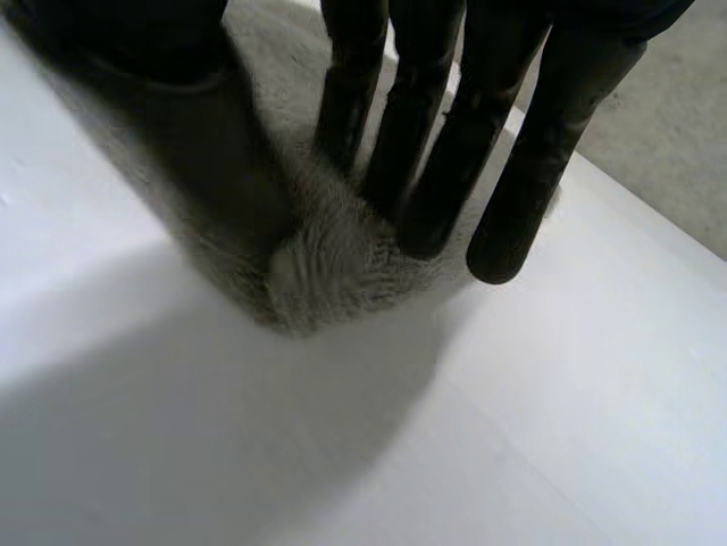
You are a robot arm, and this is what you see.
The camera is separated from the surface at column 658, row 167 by 55.1 centimetres.
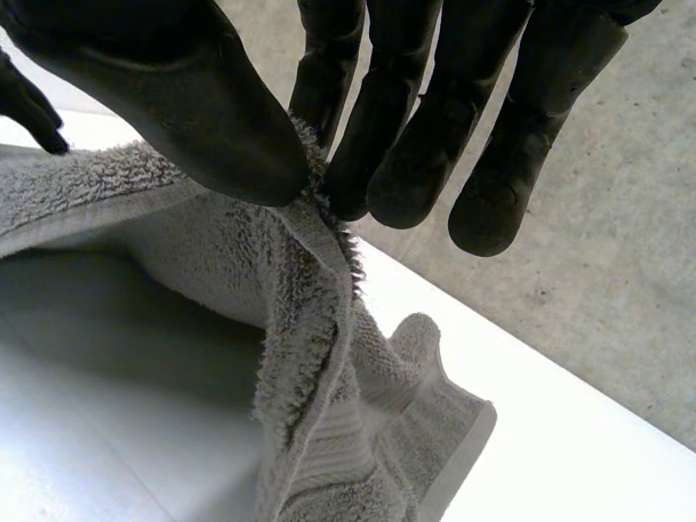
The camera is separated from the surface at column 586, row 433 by 53.0 centimetres.
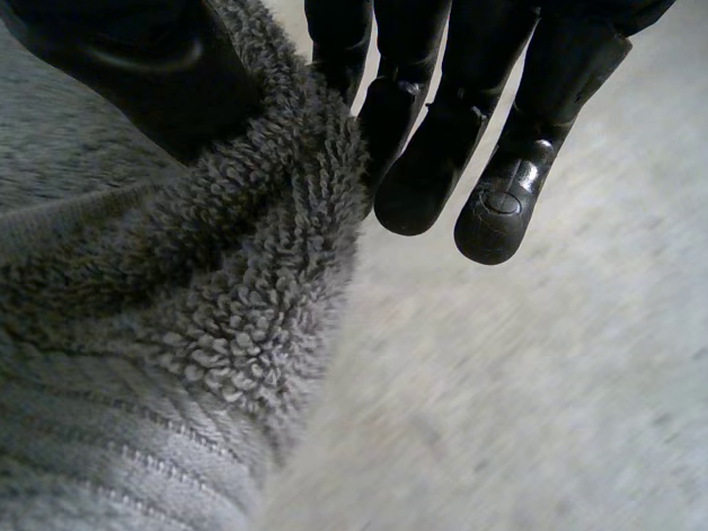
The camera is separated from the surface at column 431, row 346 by 57.2 centimetres.
